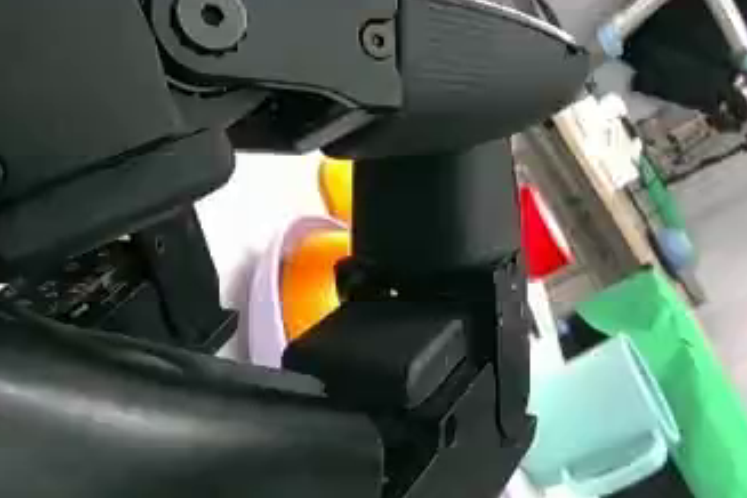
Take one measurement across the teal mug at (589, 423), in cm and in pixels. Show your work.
Physical size ≈ 8.6 cm
Edge pixels: (561, 368), (621, 487)
Size in the image = √((621 - 561)² + (487 - 368)²) = 133 px
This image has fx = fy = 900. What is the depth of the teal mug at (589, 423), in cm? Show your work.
Depth = focal length · physical size / size in the image = 900 · 8.6 / 133 = 58.2 cm
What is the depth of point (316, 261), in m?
0.394
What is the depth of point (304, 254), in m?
0.387
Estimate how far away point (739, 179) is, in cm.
323.5
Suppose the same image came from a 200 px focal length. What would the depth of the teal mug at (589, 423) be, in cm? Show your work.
Depth = focal length · physical size / size in the image = 200 · 8.6 / 133 = 12.9 cm
